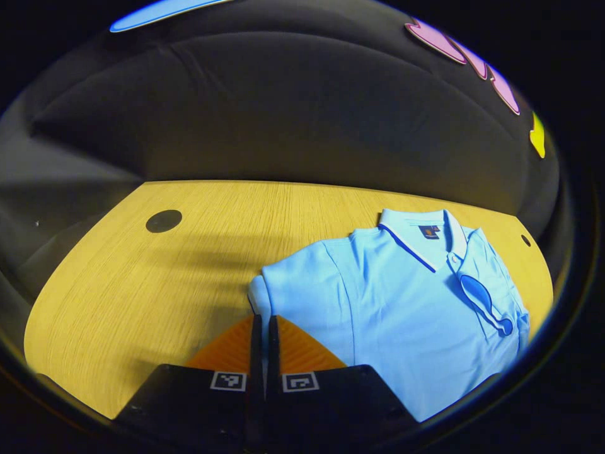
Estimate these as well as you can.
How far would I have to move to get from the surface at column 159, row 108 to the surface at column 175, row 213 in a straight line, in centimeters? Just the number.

17.2

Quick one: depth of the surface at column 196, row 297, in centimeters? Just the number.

14.4

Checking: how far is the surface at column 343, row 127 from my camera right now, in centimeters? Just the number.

23.2

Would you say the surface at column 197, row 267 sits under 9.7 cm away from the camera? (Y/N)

N

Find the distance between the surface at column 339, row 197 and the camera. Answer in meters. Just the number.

0.295

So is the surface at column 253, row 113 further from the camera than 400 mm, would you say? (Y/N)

N

